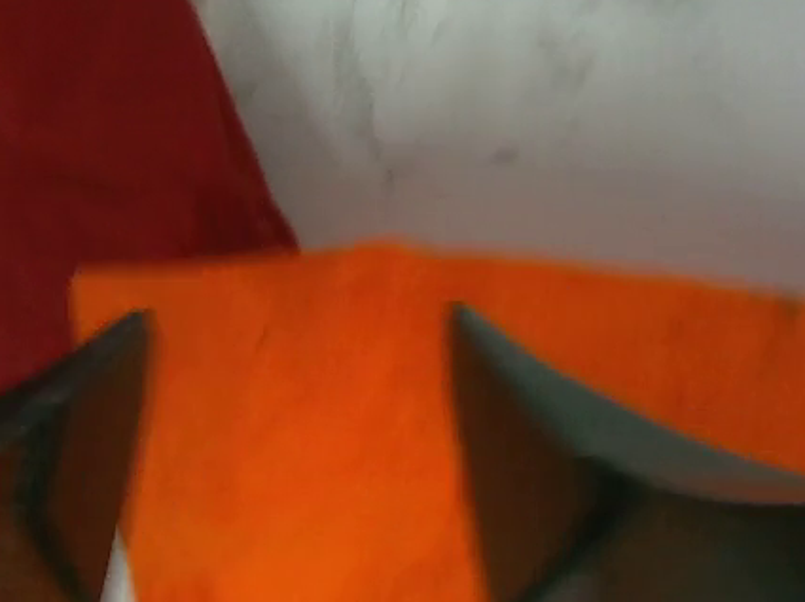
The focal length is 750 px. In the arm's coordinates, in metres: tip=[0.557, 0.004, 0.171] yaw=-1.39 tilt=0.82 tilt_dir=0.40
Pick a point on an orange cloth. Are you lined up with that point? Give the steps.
Orange cloth: pixel (300, 527)
Where the gripper would land if lowered vertically: (375, 258)
Offset right in the picture ≈ -0.024 m
Offset up in the picture ≈ -0.091 m
Picture right, in the arm's axes = (cos(yaw), sin(yaw)) = (cos(-1.39), sin(-1.39)) = (0.180, -0.984)
Picture up, in the arm's axes = (-sin(yaw), cos(yaw)) = (0.984, 0.180)
Move = offset right × picture right + offset up × picture up = -0.024 × (0.180, -0.984) + (-0.091) × (0.984, 0.180) = (-0.094, 0.007) m
Target = tip + move = (0.557, 0.004) + (-0.094, 0.007) = (0.463, 0.011) m
Length of the move = √((-0.094)² + 0.007²) = 0.094 m
Lined up (within 0.02 m)? 0.094 ≥ 0.02, so no
